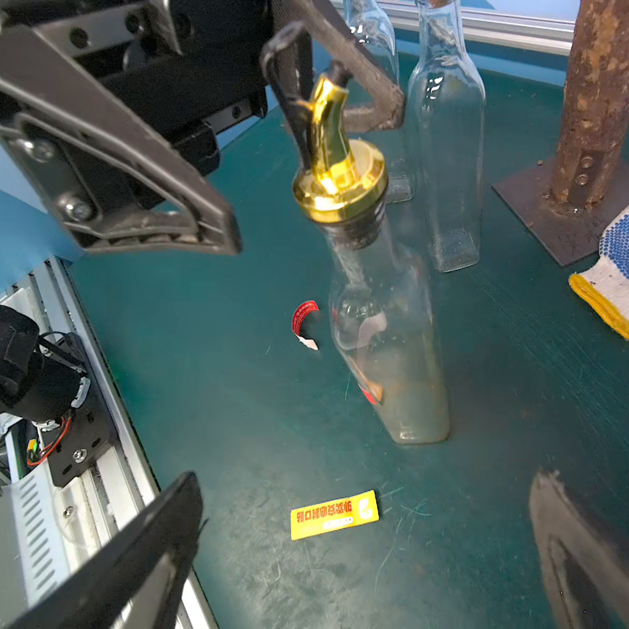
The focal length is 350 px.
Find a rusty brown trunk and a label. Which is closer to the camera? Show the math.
Rusty brown trunk: pixel (614, 27), depth ≈ 26.3 cm
Label: pixel (321, 518), depth ≈ 30.7 cm
Depths: 26.3 < 30.7
Closer to the camera: rusty brown trunk
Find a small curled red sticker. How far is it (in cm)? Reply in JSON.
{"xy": [306, 308], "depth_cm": 42.7}
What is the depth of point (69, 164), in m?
0.119
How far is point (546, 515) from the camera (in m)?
0.087
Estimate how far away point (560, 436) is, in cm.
29.7
